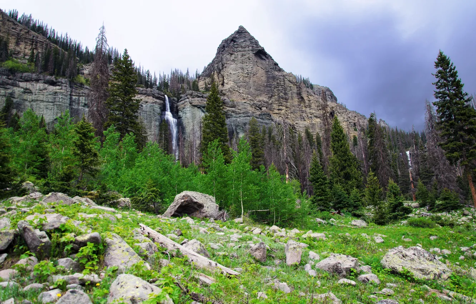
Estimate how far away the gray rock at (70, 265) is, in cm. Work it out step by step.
Endpoints: (59, 259), (79, 270)
True size ≈ 38.1 cm
Apparent size = √((79 - 59)² + (270 - 259)²) = 23 px
Focal length ≈ 240 px
Depth = focal length · true size / apparent size = 240 · 38.1 / 23 = 397.6 cm
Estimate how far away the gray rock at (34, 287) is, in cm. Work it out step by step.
Endpoints: (24, 287), (44, 286)
True size ≈ 26.3 cm
Apparent size = √((44 - 24)² + (287 - 286)²) = 20 px
Depth = focal length · true size / apparent size = 240 · 26.3 / 20 = 315.6 cm
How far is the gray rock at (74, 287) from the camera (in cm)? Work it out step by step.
Endpoints: (66, 286), (83, 287)
True size ≈ 24.1 cm
Apparent size = √((83 - 66)² + (287 - 286)²) = 17 px
Depth = focal length · true size / apparent size = 240 · 24.1 / 17 = 340.2 cm
